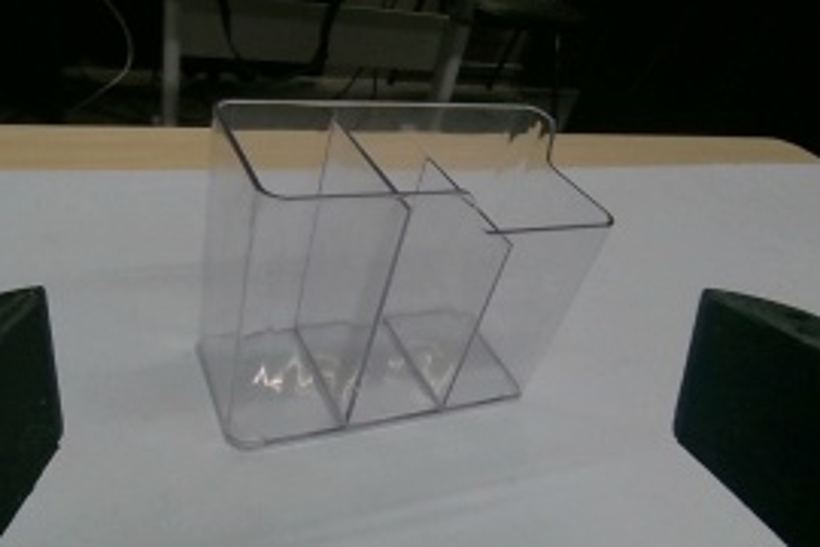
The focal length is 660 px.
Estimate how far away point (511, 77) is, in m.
2.412
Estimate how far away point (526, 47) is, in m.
2.350
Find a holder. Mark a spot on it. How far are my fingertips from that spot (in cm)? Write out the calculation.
Where the fingertips would meet: at (384, 318), depth ≈ 11.2 cm
Holder: at (402, 238), depth ≈ 18.8 cm
Ahead = object depth - fingertip depth = 18.8 - 11.2 = 7.6 cm
Right of the fingertips ≈ 1.2 cm
Down from the fingertips ≈ -2.2 cm
Total distance = √(ahead² + right² + down²) = √(7.6² + 1.2² + (-2.2)²) = 8.0 cm
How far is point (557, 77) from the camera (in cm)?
219.4
